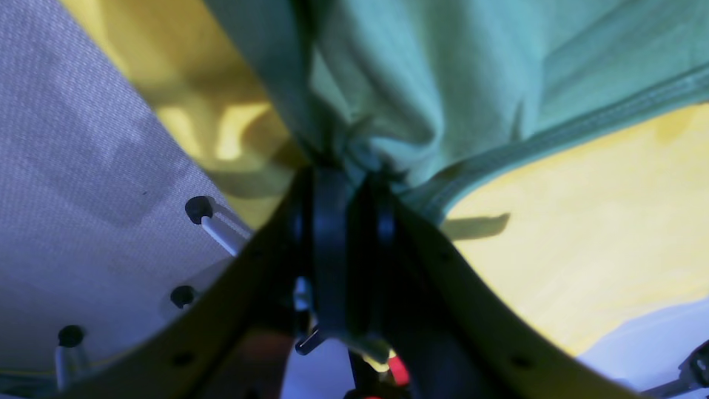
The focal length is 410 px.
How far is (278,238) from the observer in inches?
3.48

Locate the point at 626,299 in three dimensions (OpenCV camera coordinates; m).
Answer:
(0.151, 0.056, 0.225)

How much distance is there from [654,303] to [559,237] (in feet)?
0.40

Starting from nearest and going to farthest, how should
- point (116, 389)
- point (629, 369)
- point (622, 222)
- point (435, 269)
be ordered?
point (116, 389)
point (435, 269)
point (622, 222)
point (629, 369)

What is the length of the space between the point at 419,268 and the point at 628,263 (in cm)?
16.6

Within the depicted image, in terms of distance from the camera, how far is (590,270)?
193mm

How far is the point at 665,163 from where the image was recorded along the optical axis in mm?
148

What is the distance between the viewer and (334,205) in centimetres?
9.1

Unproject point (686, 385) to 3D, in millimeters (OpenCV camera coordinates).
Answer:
(289, 162, 351)

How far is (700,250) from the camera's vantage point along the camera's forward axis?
20.0cm

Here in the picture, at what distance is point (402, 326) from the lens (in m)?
0.09

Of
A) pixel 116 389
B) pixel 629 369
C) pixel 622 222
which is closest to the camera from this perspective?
pixel 116 389

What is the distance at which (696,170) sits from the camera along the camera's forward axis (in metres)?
0.16

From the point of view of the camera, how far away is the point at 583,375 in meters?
0.06

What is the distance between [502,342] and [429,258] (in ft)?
0.08

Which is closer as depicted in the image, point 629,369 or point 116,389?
point 116,389

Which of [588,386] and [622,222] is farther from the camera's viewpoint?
[622,222]

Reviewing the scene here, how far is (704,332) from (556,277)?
20.0 centimetres

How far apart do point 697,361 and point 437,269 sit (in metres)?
0.36

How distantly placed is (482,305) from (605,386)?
21 mm

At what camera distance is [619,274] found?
0.659 ft

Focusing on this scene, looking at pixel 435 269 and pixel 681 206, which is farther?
pixel 681 206

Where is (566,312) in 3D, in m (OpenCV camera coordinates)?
(0.115, 0.061, 0.219)
